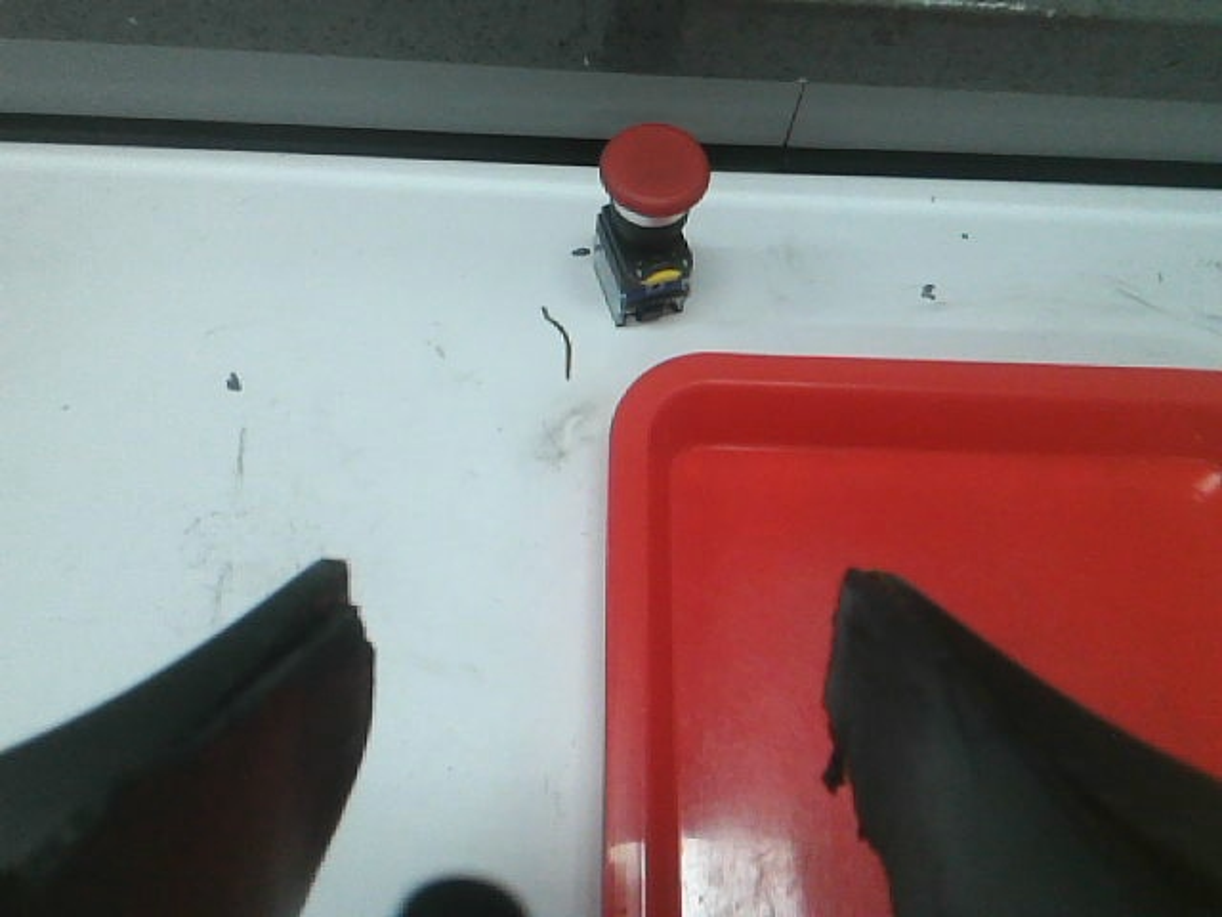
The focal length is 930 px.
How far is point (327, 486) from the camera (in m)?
0.339
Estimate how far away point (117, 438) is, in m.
0.344
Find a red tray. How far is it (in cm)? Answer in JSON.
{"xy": [1045, 497], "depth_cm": 34.7}
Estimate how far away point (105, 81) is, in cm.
38.3
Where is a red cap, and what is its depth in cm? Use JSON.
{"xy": [652, 167], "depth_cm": 31.9}
